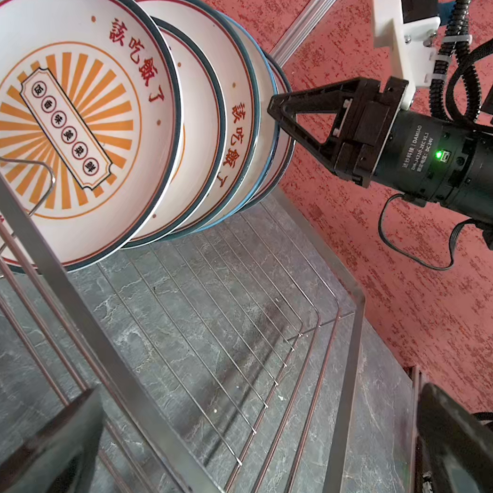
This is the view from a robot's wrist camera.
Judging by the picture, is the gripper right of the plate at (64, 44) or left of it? right
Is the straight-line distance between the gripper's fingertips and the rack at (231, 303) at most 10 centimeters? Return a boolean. false
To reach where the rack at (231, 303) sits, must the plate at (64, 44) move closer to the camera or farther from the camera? farther
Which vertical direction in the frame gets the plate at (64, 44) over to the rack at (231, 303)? down
